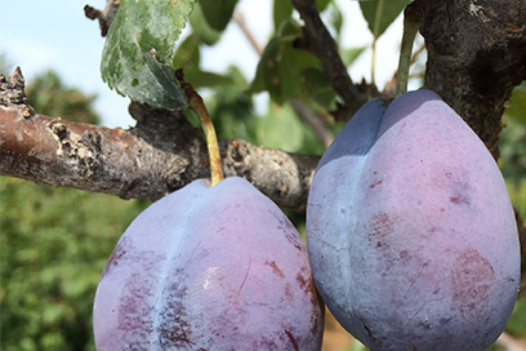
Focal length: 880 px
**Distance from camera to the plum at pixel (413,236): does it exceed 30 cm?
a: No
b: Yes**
a

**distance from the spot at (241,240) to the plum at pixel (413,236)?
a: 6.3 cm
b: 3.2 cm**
b

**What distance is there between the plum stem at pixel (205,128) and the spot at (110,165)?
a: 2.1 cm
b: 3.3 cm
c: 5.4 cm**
a

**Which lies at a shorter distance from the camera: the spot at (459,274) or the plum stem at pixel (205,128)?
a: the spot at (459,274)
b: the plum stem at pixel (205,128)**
a

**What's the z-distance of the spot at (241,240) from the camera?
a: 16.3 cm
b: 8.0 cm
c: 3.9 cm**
a

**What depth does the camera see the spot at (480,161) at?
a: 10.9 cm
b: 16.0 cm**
b

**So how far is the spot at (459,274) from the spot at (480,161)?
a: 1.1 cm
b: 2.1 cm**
b

